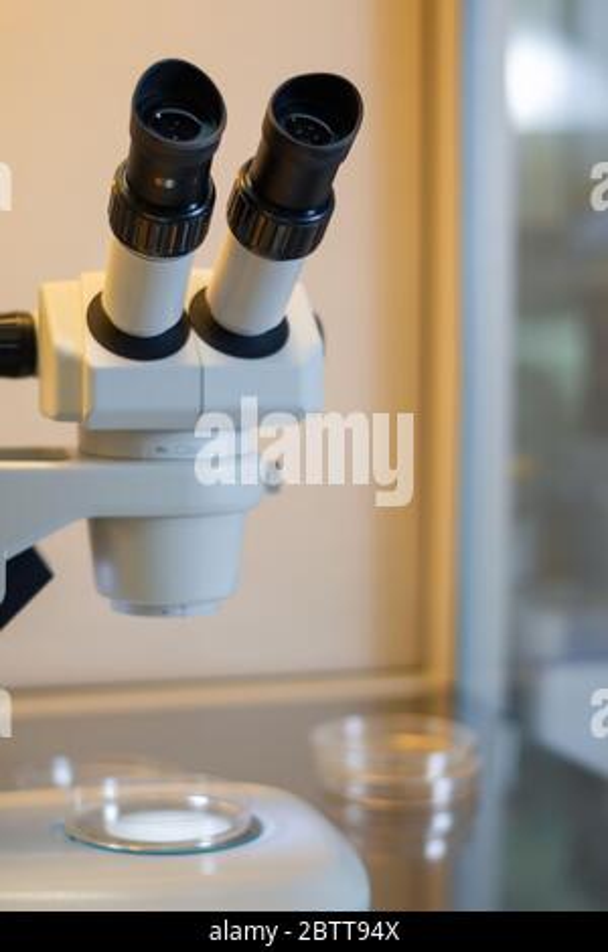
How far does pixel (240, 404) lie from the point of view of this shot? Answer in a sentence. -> That's 84.5 cm.
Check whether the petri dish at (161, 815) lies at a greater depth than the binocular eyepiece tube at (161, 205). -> yes
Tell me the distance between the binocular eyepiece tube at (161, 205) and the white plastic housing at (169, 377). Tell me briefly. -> Around 8.5 cm, point to point.
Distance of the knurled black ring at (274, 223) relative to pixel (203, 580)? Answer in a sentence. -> The distance is about 17.8 cm.
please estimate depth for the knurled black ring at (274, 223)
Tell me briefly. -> Close to 79.3 cm.
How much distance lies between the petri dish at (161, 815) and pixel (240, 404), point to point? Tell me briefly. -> About 21.5 cm.
